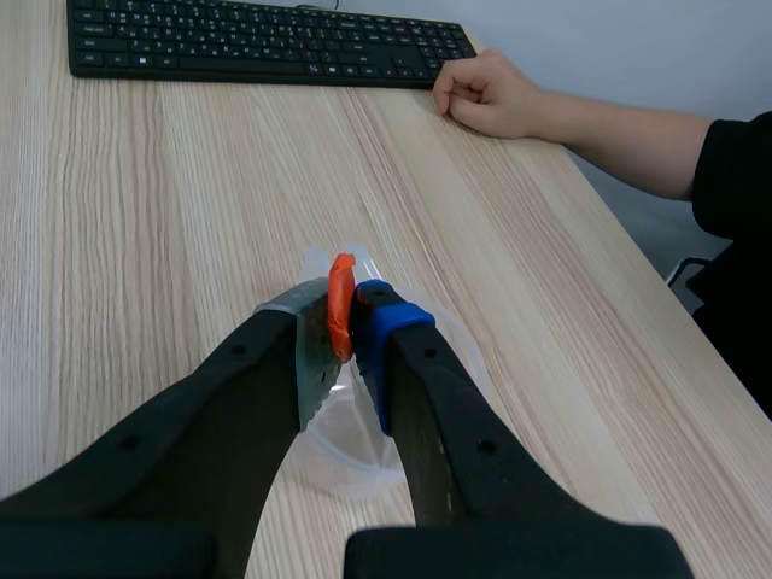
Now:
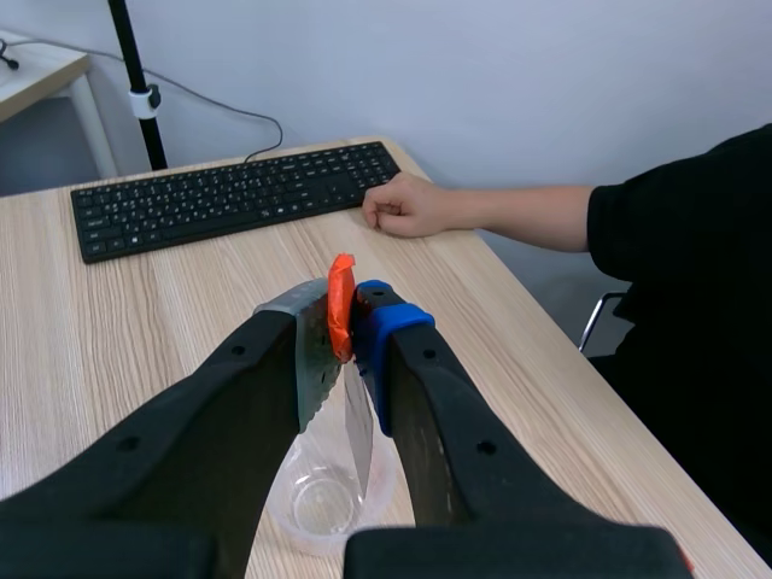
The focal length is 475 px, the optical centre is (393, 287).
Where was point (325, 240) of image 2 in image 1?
[383, 117]
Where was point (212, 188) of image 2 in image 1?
[251, 26]
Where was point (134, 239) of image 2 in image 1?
[142, 59]
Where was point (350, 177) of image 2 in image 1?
[420, 54]
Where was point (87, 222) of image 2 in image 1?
[83, 26]
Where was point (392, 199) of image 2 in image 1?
[476, 78]
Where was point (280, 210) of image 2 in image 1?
[332, 69]
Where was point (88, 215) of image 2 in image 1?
[86, 18]
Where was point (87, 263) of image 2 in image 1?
[75, 75]
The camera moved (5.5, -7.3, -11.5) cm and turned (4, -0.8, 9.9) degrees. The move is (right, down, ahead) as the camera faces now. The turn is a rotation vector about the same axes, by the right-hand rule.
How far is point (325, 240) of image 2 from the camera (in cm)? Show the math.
Match in image 1: (383, 117)
Lens distortion: small
Without the rotation = (383, 117) rotated by (-4, 0.8, -9.9) degrees = (364, 157)
Disparity in y = 157 − 240 = -83 px
Pixels from centre = 157 − 287 = -130 px
Depth = (focal length × move down − pixels from centre × move ahead) / disparity = (475 × (-7.3) − (-130) × (-11.5)) / (-83) = (-3467.5 − 1495) / (-83) = -4962.5 / (-83) = 59.8 cm
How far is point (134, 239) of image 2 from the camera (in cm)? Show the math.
Match in image 1: (142, 59)
Lens distortion: small
Without the rotation = (142, 59) rotated by (-4, 0.8, -9.9) degrees = (126, 144)
Disparity in y = 144 − 239 = -95 px
Pixels from centre = 144 − 287 = -143 px
Depth = (focal length × move down − pixels from centre × move ahead) / disparity = (475 × (-7.3) − (-143) × (-11.5)) / (-95) = (-3467.5 − 1644.5) / (-95) = -5112 / (-95) = 53.8 cm
